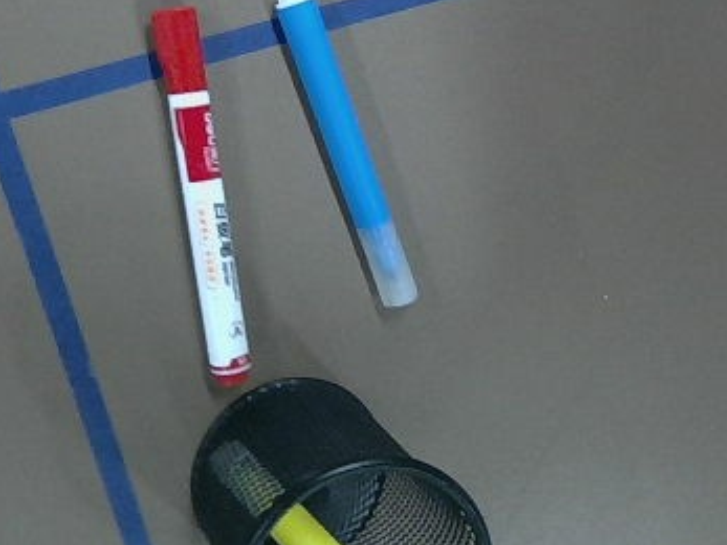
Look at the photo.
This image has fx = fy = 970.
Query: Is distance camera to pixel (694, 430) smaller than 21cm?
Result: no
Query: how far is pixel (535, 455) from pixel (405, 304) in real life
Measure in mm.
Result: 98mm
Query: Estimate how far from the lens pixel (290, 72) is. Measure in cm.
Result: 37.5cm
